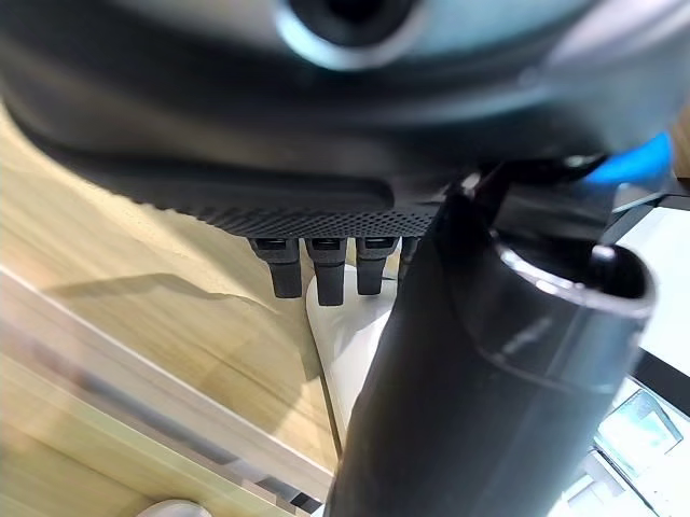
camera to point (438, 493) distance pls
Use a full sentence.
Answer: The z-distance from the camera to point (438, 493) is 6.9 centimetres.
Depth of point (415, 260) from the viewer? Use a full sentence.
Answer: Looking through the camera, point (415, 260) is about 6.6 centimetres away.
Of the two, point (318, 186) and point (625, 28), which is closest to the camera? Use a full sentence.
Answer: Between point (318, 186) and point (625, 28), the lens is nearest to point (625, 28).
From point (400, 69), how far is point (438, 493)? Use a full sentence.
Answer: Measured point to point, point (400, 69) and point (438, 493) are 7.9 centimetres apart.
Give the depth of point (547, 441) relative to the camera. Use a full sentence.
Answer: Point (547, 441) is at a depth of 6.1 centimetres.
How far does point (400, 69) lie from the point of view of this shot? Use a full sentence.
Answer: The distance between the lens and point (400, 69) is 4.3 centimetres.
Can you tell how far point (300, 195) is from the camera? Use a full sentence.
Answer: Point (300, 195) is at a depth of 6.1 centimetres.
